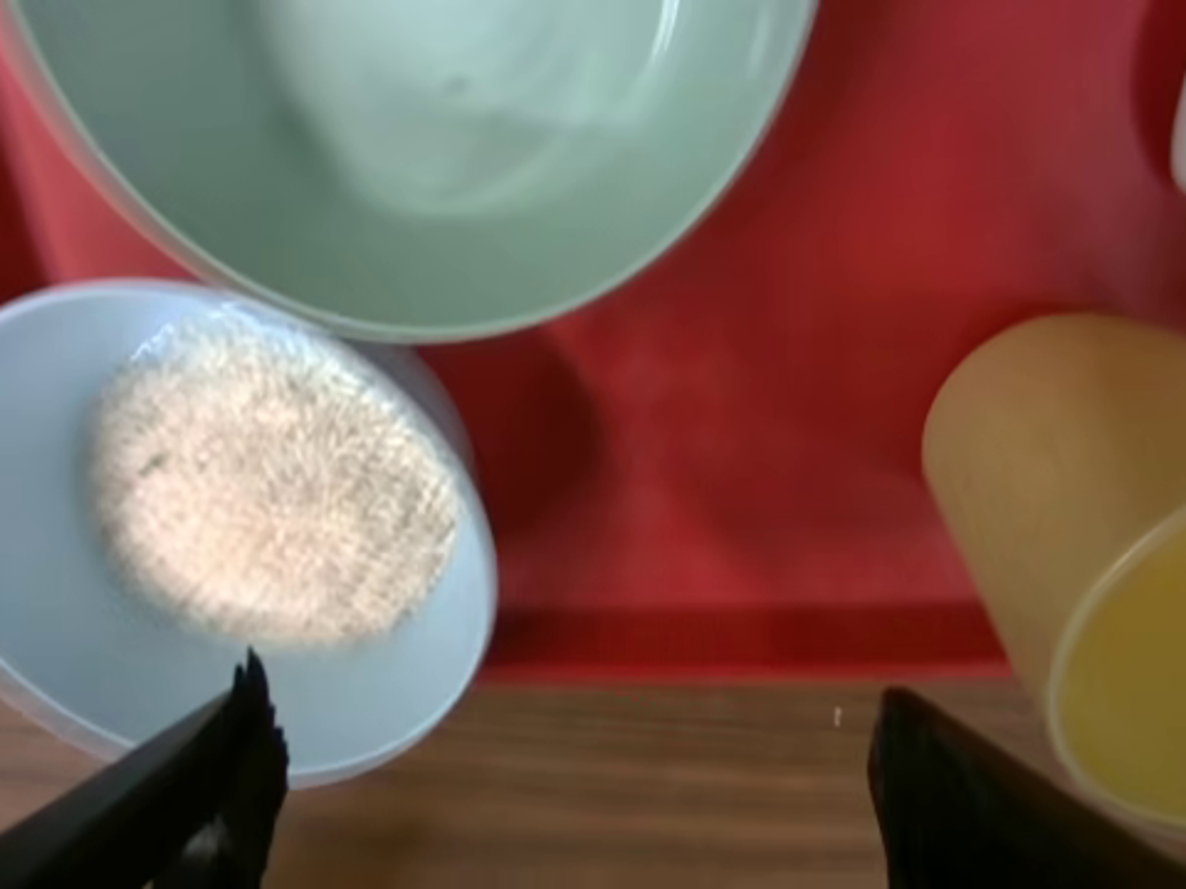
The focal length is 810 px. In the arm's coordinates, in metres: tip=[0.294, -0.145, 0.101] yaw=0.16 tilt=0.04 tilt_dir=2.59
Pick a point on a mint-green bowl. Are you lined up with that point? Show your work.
Mint-green bowl: pixel (512, 159)
Where the gripper would land: (588, 401)
Error right in the picture ≈ -0.017 m
Error up in the picture ≈ 0.055 m
Picture right, in the arm's axes = (cos(yaw), sin(yaw)) = (cos(0.16), sin(0.16)) = (0.987, 0.159)
Picture up, in the arm's axes = (-sin(yaw), cos(yaw)) = (-0.159, 0.987)
Move = error right × picture right + error up × picture up = -0.017 × (0.987, 0.159) + 0.055 × (-0.159, 0.987) = (-0.026, 0.052) m
Target = tip + move = (0.294, -0.145) + (-0.026, 0.052) = (0.268, -0.093) m
Distance to move = √((-0.026)² + 0.052²) = 0.058 m
Lined up (within 0.02 m)? 0.058 ≥ 0.02, so no
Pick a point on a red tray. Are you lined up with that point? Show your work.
Red tray: pixel (952, 206)
Where the gripper would land: (588, 401)
Error right in the picture ≈ 0.077 m
Error up in the picture ≈ 0.047 m
Picture right, in the arm's axes = (cos(yaw), sin(yaw)) = (cos(0.16), sin(0.16)) = (0.987, 0.159)
Picture up, in the arm's axes = (-sin(yaw), cos(yaw)) = (-0.159, 0.987)
Move = error right × picture right + error up × picture up = 0.077 × (0.987, 0.159) + 0.047 × (-0.159, 0.987) = (0.069, 0.059) m
Target = tip + move = (0.294, -0.145) + (0.069, 0.059) = (0.363, -0.086) m
Distance to move = √(0.069² + 0.059²) = 0.091 m
Lined up (within 0.02 m)? 0.091 ≥ 0.02, so no
